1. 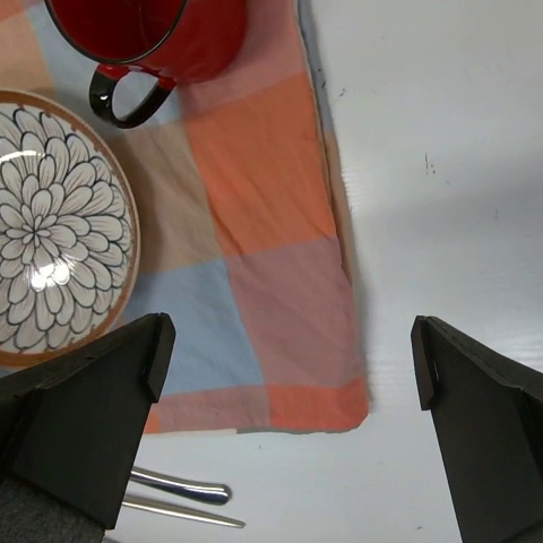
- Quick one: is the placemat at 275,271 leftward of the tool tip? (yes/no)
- yes
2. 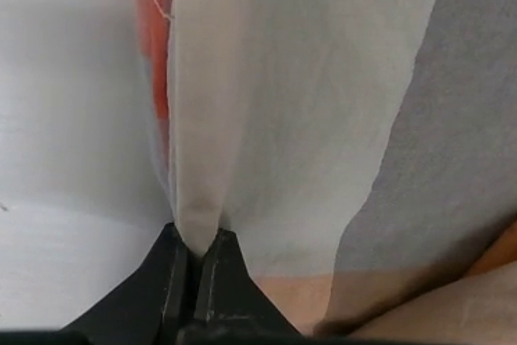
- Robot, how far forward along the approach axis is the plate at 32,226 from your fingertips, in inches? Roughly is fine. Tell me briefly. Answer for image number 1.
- 7 inches ahead.
